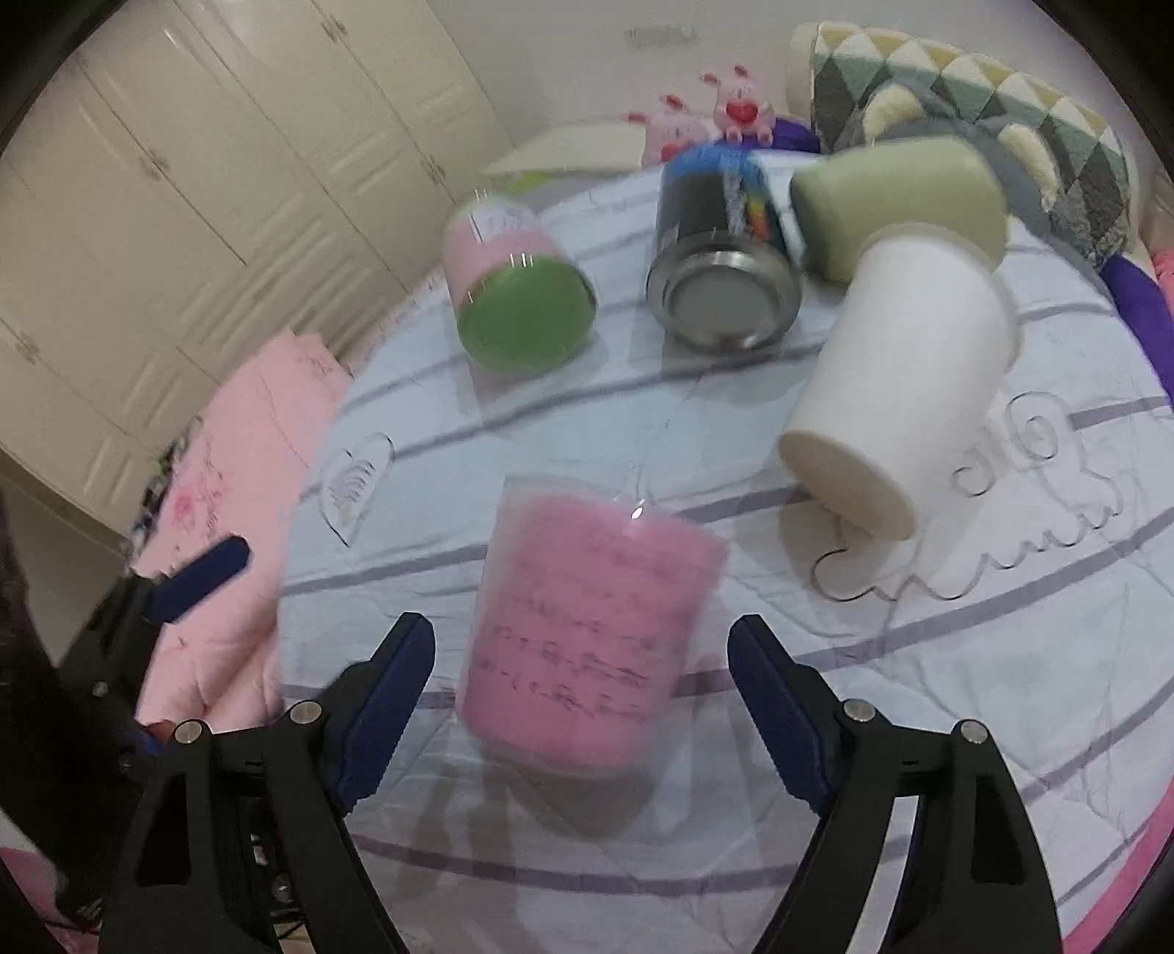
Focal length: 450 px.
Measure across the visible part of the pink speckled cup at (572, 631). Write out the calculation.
True size ≈ 5.8 cm
Endpoints: (478, 602), (683, 665)
Size in pixels = sqrt((683 - 478)^2 + (665 - 602)^2) = 214 px
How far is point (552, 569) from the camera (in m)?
0.11
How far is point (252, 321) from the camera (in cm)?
128.4
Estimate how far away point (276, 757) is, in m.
0.06
